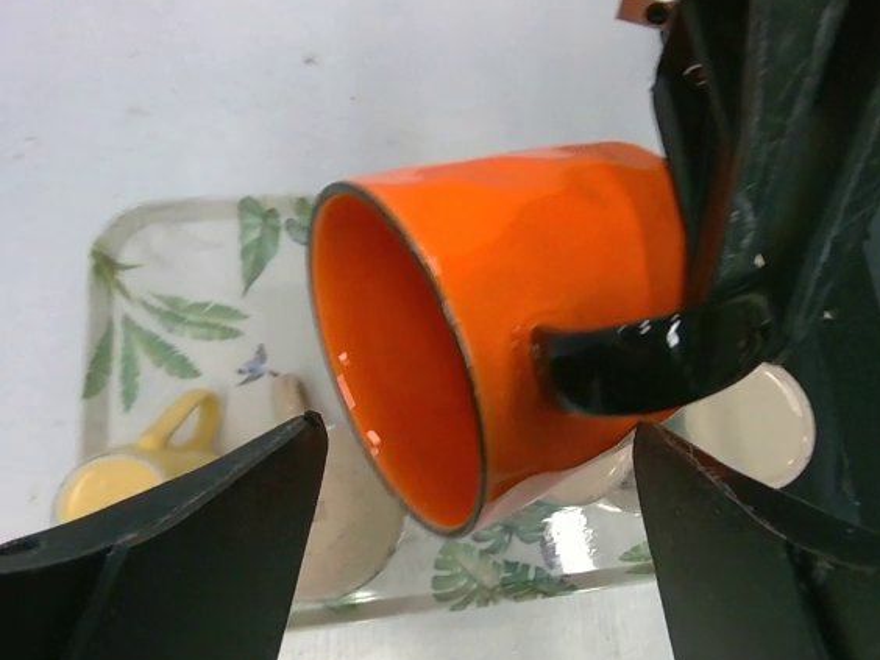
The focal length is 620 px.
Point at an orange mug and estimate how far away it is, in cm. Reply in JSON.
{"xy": [448, 270], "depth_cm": 10.8}
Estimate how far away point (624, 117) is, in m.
0.536
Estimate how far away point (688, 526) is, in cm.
10.2
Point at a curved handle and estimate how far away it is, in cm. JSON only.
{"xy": [643, 367], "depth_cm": 9.3}
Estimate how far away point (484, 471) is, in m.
0.119
